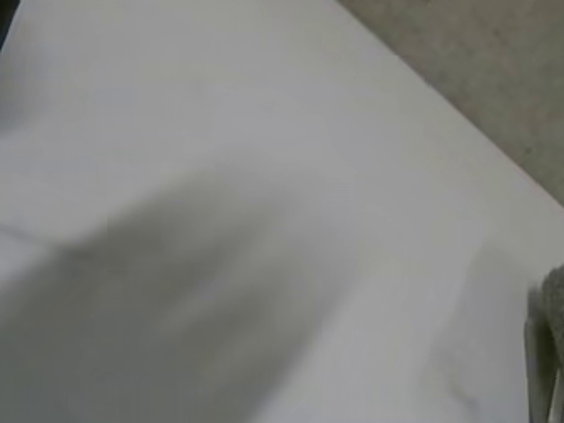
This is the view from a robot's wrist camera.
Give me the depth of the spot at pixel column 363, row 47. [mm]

622 mm

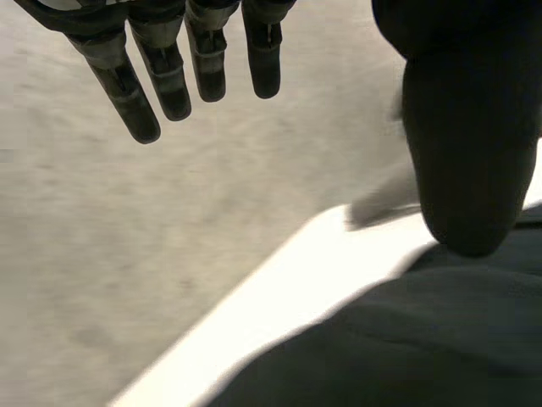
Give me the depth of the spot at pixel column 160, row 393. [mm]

458 mm

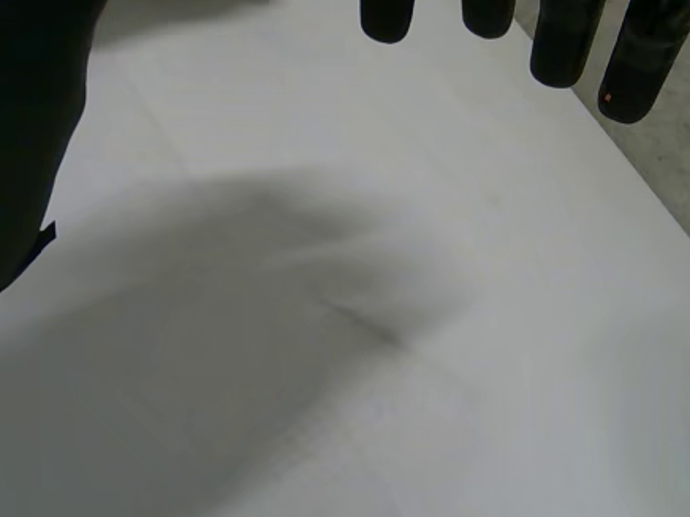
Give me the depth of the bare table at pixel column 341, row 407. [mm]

201 mm

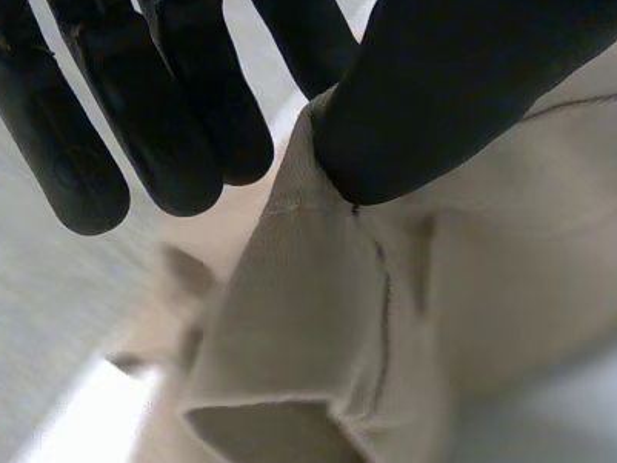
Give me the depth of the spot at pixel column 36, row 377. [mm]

574 mm

